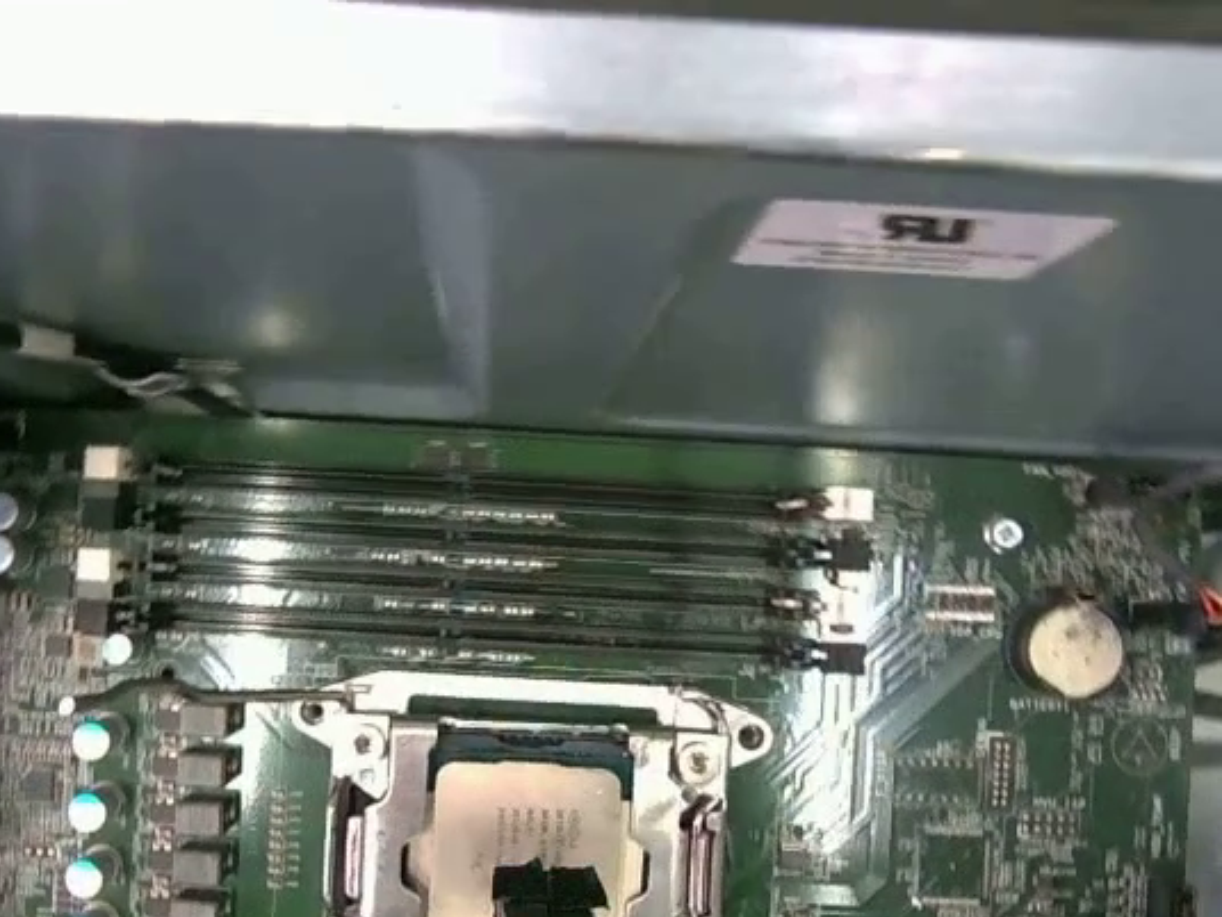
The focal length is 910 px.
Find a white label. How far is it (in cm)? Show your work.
Location: (931, 240)
Endpoints: (750, 230), (1078, 249)
Size in the image = √((1078 - 750)² + (249 - 230)²) = 329 px
Actual size ≈ 3.2 cm
Distance from the camera = focal length · actual size / size in the image = 910 · 3.2 / 329 = 8.9 cm
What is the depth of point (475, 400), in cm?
17.9
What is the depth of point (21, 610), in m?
0.198
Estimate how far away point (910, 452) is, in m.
0.192
